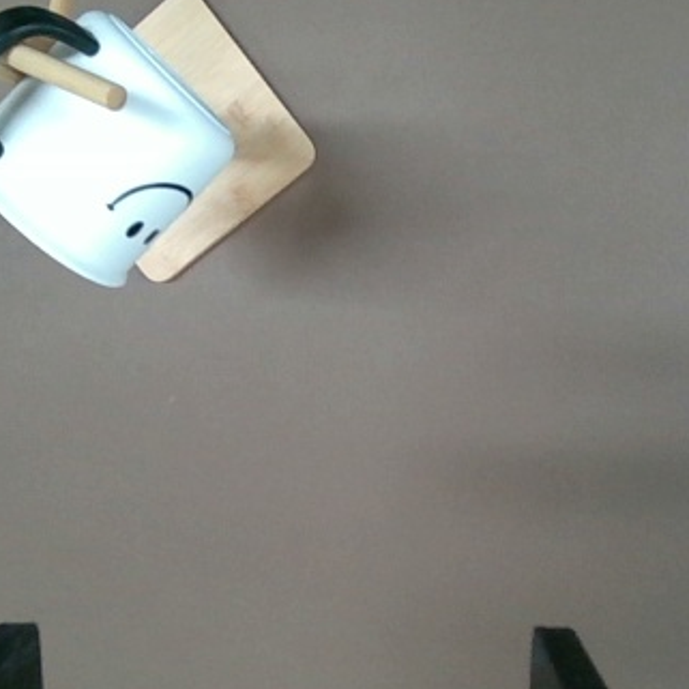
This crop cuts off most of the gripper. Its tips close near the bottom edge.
- Align with the black loop handle: left or right? Reply in plain English.
- Should be left.
- Is the black loop handle beyond where the jaws end up after a 40 cm advance along their pointing direction? True or false?
- false
